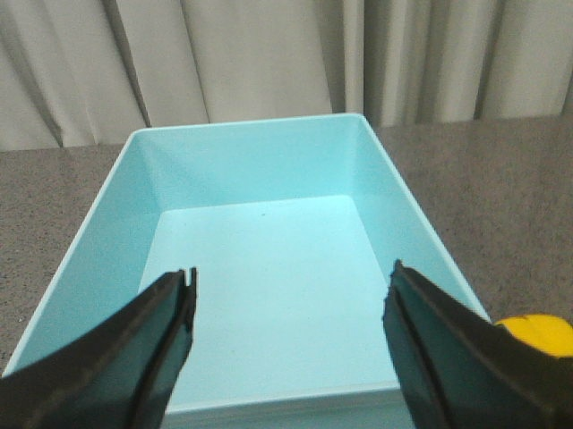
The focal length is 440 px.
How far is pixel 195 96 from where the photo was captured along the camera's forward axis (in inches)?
24.42

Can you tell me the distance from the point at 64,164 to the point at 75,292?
39.9cm

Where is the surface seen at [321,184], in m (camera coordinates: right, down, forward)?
(0.039, -0.012, 0.499)

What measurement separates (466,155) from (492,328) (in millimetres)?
538

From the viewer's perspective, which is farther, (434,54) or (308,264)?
(434,54)

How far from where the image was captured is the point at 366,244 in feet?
1.414

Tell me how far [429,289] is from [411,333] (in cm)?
1.1

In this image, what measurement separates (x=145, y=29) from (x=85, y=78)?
0.110m

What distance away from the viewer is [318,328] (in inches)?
13.73

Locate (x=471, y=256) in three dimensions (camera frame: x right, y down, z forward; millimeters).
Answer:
(172, 57, 412)

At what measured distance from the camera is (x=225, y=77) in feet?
2.056

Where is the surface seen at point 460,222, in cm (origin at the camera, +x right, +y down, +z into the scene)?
(18.0, 2.9, 45.7)

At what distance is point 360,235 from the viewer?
1.456ft

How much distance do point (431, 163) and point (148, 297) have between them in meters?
0.524

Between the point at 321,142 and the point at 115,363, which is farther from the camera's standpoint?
the point at 321,142

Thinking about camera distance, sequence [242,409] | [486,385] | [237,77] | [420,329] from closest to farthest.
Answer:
1. [486,385]
2. [420,329]
3. [242,409]
4. [237,77]

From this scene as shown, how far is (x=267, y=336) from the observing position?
345mm

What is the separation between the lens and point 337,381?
12.18 inches

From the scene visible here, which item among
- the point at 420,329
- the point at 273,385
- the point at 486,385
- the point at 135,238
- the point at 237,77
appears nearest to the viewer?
the point at 486,385

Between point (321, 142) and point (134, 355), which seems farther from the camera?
point (321, 142)

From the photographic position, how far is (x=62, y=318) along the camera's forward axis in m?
0.260

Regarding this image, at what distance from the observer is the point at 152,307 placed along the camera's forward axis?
9.1cm

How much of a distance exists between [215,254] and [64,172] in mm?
298
